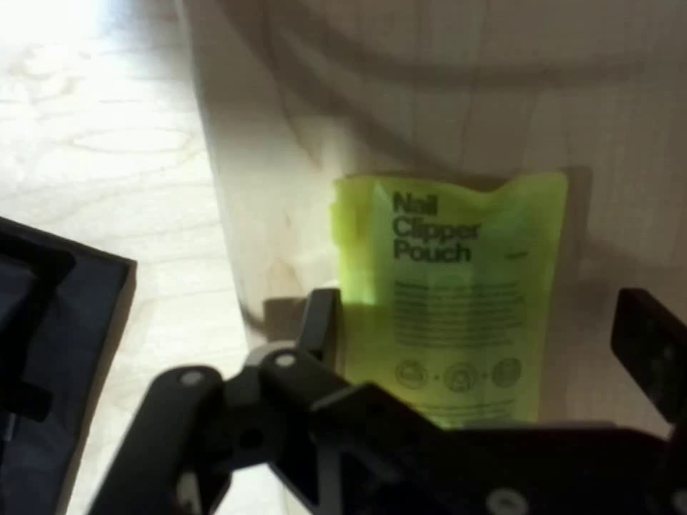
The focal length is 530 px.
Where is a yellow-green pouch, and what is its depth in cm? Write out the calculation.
Location: (449, 247)
Edges: (342, 302), (548, 299)
Size in pixels = √((548 − 342)² + (302 − 299)²) = 206 px
Real size ≈ 6.0 cm
Distance = focal length × real size ÷ size in pixels = 530 × 6.0 ÷ 206 = 15.4 cm
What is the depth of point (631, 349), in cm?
15.3
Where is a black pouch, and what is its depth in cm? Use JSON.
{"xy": [25, 295], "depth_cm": 19.9}
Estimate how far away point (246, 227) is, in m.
0.15
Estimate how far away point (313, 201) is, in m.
0.15
